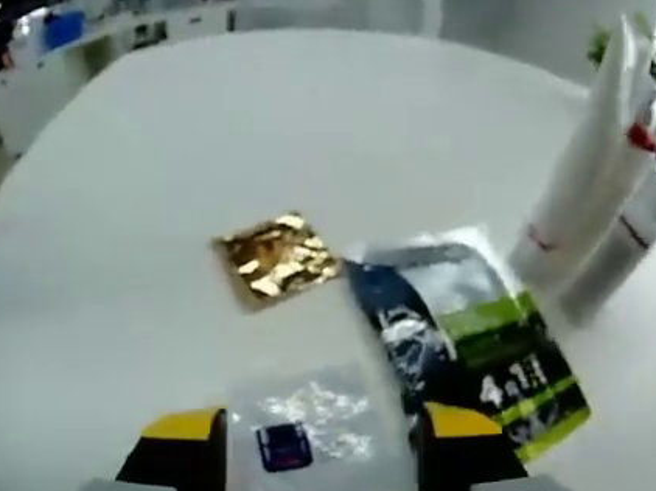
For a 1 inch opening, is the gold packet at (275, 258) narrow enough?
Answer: Nope
